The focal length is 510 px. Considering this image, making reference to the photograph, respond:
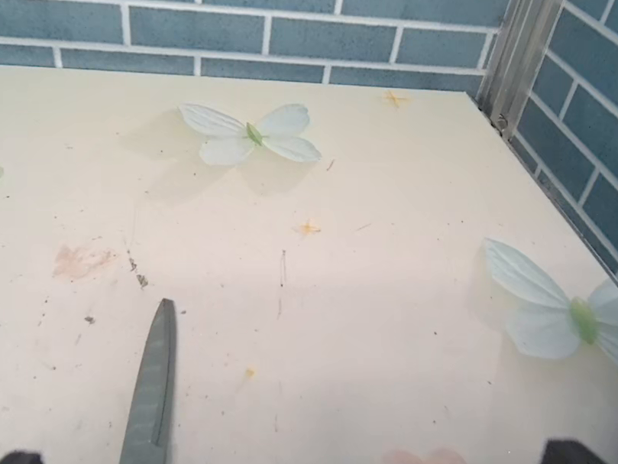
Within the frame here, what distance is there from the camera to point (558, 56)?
46.0 cm

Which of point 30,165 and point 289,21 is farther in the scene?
point 289,21

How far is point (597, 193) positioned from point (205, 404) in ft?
1.163

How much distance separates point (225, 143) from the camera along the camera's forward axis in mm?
379

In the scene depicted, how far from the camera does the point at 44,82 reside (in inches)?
15.75

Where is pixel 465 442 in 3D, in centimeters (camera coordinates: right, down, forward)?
(6.8, 8.4, 24.3)

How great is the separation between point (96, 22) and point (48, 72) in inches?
2.42

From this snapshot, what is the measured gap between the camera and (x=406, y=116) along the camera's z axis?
1.475ft

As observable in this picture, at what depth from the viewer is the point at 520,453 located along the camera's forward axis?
24.4 cm

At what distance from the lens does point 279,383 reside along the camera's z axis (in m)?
0.246

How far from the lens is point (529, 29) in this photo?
47.8 cm

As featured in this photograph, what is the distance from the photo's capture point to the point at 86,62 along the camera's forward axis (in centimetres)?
45.2

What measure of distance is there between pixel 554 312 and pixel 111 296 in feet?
0.808

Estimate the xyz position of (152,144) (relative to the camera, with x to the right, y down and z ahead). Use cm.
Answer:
(-11.4, -5.9, 36.2)

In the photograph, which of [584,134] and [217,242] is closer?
[217,242]

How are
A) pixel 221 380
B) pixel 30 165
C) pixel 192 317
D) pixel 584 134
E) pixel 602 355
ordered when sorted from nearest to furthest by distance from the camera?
pixel 221 380
pixel 192 317
pixel 602 355
pixel 30 165
pixel 584 134

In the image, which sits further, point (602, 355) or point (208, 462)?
point (602, 355)

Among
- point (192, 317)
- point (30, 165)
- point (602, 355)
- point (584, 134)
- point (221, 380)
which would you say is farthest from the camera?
point (584, 134)

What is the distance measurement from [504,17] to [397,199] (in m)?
0.256

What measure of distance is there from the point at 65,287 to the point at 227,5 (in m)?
0.289

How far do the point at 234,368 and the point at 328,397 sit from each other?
4.5 centimetres

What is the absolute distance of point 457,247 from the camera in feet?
1.112

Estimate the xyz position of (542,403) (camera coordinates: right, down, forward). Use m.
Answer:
(0.111, 0.075, 0.266)
